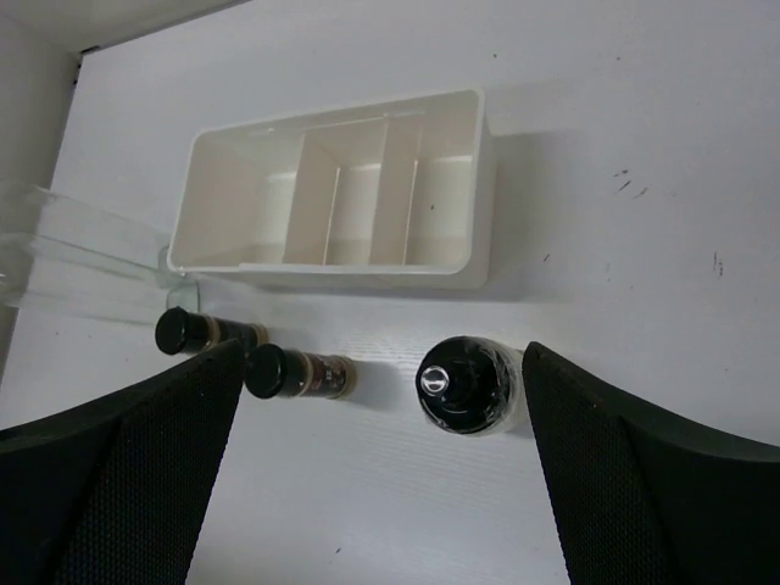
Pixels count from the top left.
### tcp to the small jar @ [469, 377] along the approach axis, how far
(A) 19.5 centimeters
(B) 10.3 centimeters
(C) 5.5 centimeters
C

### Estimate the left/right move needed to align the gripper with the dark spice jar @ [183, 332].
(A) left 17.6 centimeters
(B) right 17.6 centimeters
A

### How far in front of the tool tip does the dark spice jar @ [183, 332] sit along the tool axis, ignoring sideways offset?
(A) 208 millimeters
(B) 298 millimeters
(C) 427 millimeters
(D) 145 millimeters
D

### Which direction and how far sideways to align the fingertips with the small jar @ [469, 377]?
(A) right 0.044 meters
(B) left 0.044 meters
A

